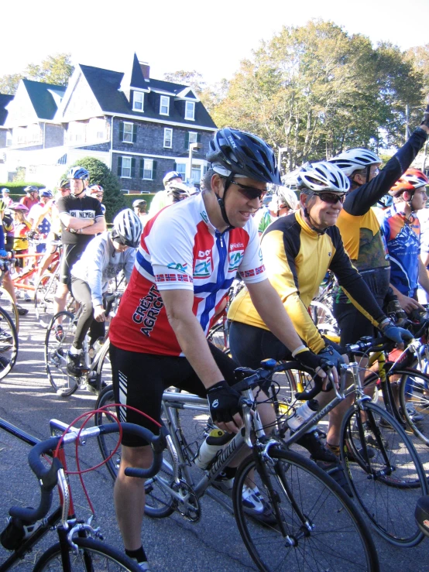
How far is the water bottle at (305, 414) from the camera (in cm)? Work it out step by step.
Edges: (288, 427), (317, 401)
Actual span ≈ 22.1 cm
Span in pixels = √((317 − 288)² + (427 − 401)²) = 39 px
Focal length ≈ 550 px
Distance from the camera = focal length × actual span / span in pixels = 550 × 22.1 / 39 = 311.7 cm
